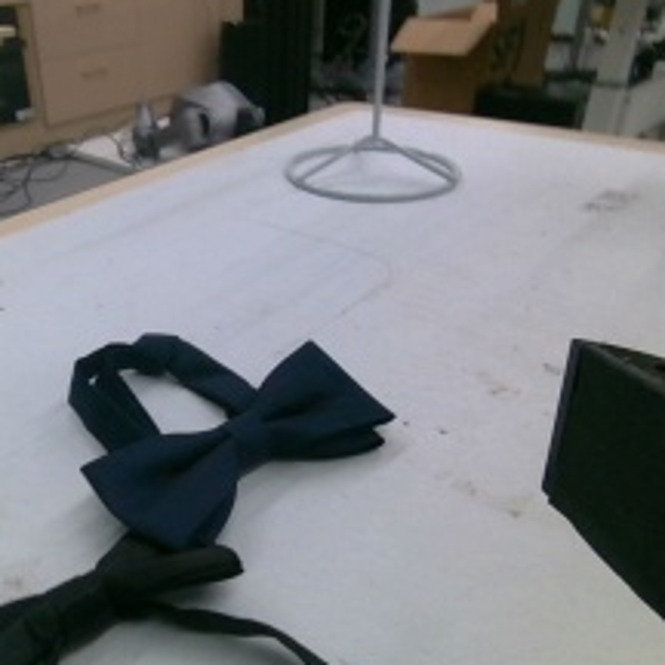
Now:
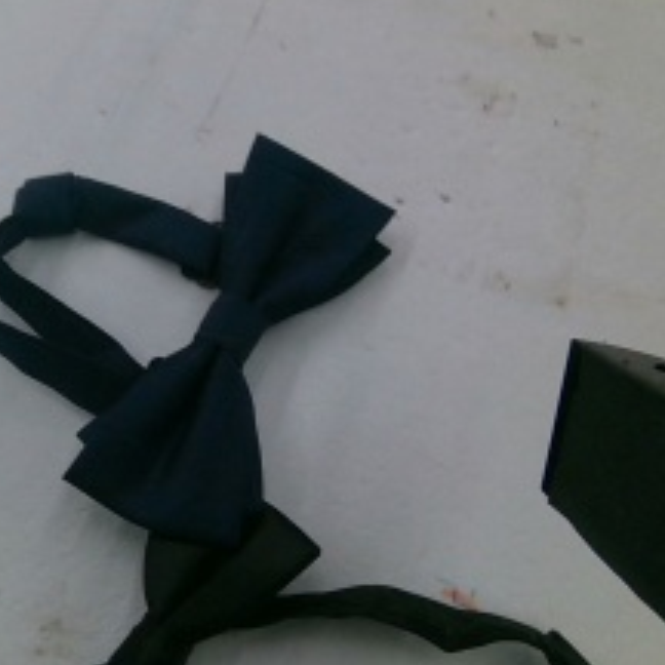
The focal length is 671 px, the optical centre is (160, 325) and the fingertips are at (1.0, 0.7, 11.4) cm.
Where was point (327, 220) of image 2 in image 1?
[340, 403]
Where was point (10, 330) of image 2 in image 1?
[94, 395]
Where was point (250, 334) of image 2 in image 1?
[255, 444]
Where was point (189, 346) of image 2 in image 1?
[204, 432]
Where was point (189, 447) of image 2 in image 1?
[176, 482]
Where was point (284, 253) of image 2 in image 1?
[300, 410]
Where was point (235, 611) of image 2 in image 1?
[161, 583]
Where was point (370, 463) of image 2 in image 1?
[315, 564]
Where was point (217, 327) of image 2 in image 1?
[232, 426]
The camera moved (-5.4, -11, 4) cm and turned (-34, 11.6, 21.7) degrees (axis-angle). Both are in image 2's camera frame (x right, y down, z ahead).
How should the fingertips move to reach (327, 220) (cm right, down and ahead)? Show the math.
In image 1: (340, 403)
Lens distortion: small
With the camera's turn undone = (340, 403) rotated by (34, -11.6, -21.7) degrees = (149, -66)
Shift in y = -66 - 220 = -286 px
Pixels from centre = -66 - 325 = -391 px
Depth = (focal length · move down - pixels from centre · move ahead) / shift = (671 · (-11) - (-391) · 4) / (-286) = (-7381 - (-1564)) / (-286) = -5817 / (-286) = 20.3 cm
Right of the camera = (x - centre x) · depth / focal length = (327 - 160) · 20.3 / 671 = 5.1 cm
Down from the camera = (y - centre y) · depth / focal length = (220 - 325) · 20.3 / 671 = -3.2 cm
From the fingertips = (right, down, depth) - fingertips = (5.1, -3.2, 20.3) - (1.0, 0.7, 11.4) = (4.1, -3.9, 8.9) cm
Between the fingers? no
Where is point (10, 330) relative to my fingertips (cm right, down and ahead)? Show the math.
In image 1: (94, 395)
Lens distortion: small
With the camera's turn undone = (94, 395) rotated by (34, -11.6, -21.7) degrees = (-113, 26)
Shift in y = 26 - 330 = -304 px
Pixels from centre = 26 - 325 = -299 px
Depth = (focal length · move down - pixels from centre · move ahead) / shift = (671 · (-11) - (-299) · 4) / (-304) = (-7381 - (-1196)) / (-304) = -6185 / (-304) = 20.3 cm
Right of the camera = (x - centre x) · depth / focal length = (10 - 160) · 20.3 / 671 = -4.5 cm
Down from the camera = (y - centre y) · depth / focal length = (330 - 325) · 20.3 / 671 = 0.2 cm
From the fingertips = (right, down, depth) - fingertips = (-4.5, 0.2, 20.3) - (1.0, 0.7, 11.4) = (-5.5, -0.5, 8.9) cm
Between the fingers? no
